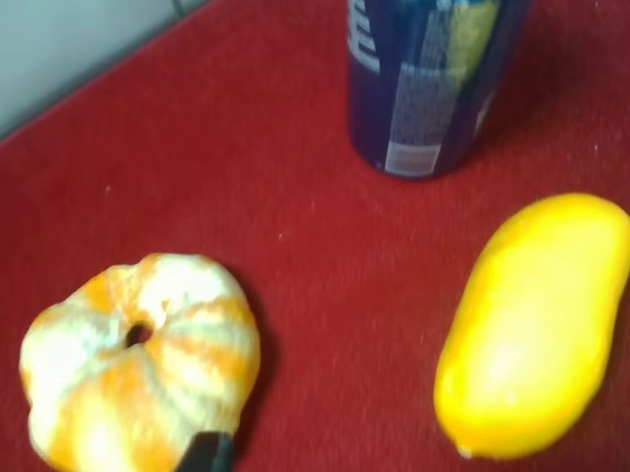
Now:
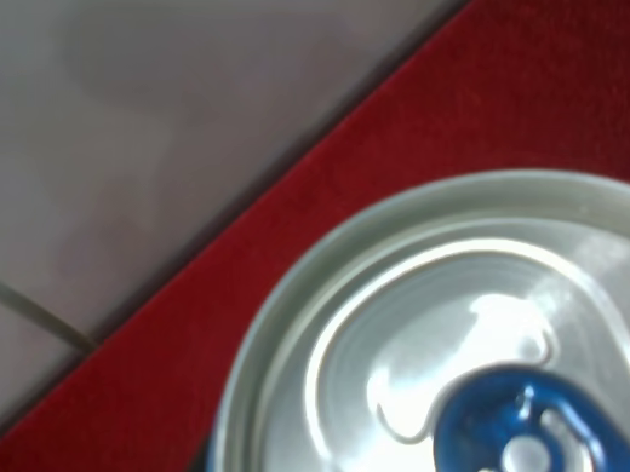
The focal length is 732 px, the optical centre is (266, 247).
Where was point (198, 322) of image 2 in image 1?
[255, 2]
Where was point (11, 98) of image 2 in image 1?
out of view
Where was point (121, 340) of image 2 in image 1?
[204, 8]
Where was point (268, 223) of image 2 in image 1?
out of view
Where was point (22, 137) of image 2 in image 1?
out of view
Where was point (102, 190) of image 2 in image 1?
out of view
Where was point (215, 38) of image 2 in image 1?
out of view
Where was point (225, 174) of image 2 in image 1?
out of view
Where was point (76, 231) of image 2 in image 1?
out of view
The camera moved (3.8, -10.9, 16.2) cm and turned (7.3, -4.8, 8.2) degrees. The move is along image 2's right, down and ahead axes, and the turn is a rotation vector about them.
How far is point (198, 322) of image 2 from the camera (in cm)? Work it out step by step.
In image 1: (255, 2)
Lens distortion: small
Corrected for the turn = (255, 2) rotated by (-7.3, 4.8, -8.2) degrees = (288, 101)
Parallax in y = 101 - 322 = -221 px
Pixels from centre = 101 - 247 = -146 px
Depth = (focal length × move down - pixels from centre × move ahead) / parallax = (732 × (-10.9) - (-146) × 16.2) / (-221) = (-7978.8 - (-2365.2)) / (-221) = -5613.6 / (-221) = 25.4 cm
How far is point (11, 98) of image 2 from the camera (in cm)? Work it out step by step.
In image 1: out of view, so can't triangulate
Depth by eye ≈ 19.3 cm
